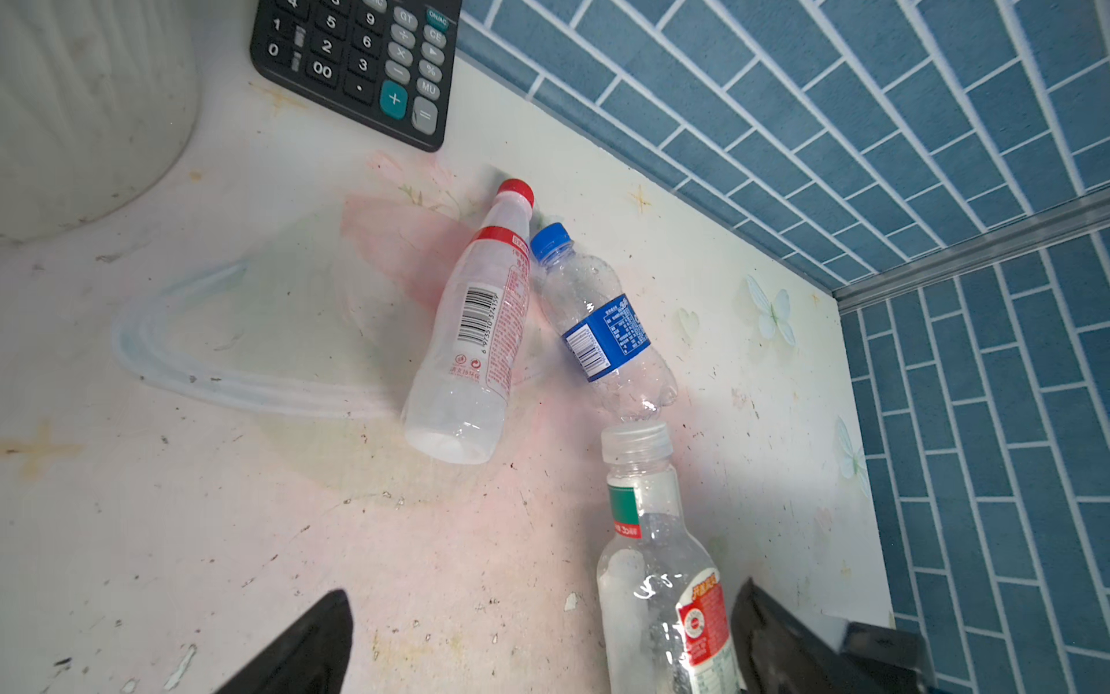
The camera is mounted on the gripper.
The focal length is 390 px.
To guide a person at the camera from the black calculator to the blue-labelled bottle at pixel (583, 302), do I say go left or right?
Options: left | right

right

Is the x-value of the blue-labelled bottle at pixel (583, 302) larger than that of the black calculator in the image?
Options: yes | no

yes

